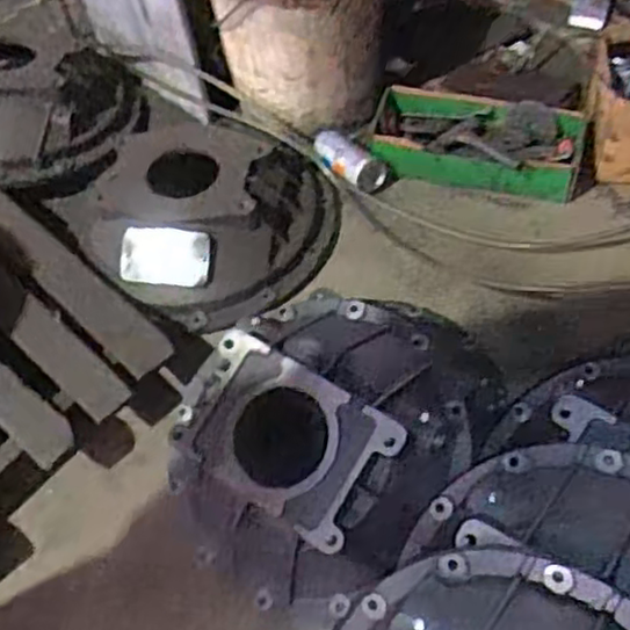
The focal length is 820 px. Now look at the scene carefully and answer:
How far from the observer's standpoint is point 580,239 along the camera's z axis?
1304 millimetres

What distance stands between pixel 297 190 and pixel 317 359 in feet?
1.58

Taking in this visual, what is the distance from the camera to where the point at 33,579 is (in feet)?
3.54

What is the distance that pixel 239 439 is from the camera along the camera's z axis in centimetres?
97.4

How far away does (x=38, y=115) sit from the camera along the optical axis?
1416mm

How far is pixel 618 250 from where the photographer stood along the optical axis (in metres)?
1.28

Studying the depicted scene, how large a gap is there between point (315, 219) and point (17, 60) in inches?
26.10

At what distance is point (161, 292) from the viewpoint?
1.29 m

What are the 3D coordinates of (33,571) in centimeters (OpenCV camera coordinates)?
(-36.7, 33.4, 108.6)

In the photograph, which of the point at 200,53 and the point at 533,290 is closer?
the point at 533,290

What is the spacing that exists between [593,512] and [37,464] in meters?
0.70

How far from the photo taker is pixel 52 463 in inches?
43.55

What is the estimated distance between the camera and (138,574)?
3.465 ft

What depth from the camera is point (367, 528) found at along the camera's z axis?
0.94 meters

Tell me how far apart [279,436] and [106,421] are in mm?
322

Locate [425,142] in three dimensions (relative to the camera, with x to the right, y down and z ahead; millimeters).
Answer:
(191, -298, 1416)

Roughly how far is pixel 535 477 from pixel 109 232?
79.1 cm

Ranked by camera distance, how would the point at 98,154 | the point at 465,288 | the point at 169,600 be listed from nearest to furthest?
the point at 169,600
the point at 465,288
the point at 98,154

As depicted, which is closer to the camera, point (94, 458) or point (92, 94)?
point (94, 458)

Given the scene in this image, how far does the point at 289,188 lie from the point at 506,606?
82.7cm

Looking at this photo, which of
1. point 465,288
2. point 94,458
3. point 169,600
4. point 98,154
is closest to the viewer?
point 169,600

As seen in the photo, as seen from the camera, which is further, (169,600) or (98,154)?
(98,154)

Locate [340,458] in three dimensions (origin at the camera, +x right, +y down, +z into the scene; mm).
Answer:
(29, 159, 911)
